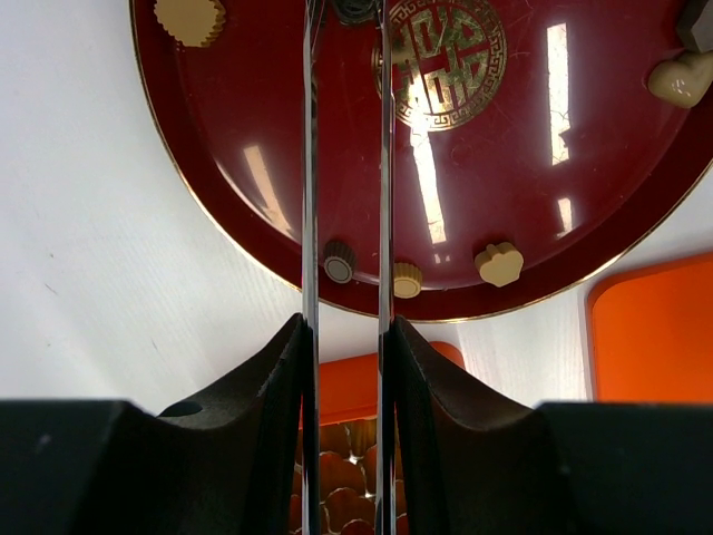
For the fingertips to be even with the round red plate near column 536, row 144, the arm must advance 13.0cm.
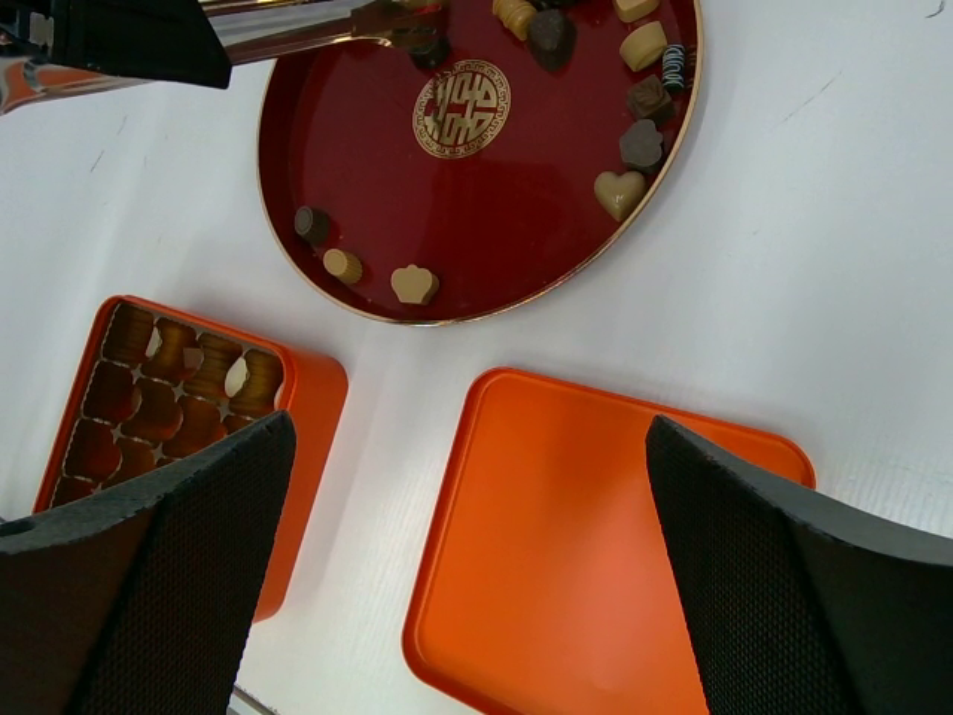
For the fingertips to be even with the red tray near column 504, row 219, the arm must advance 21.3cm.
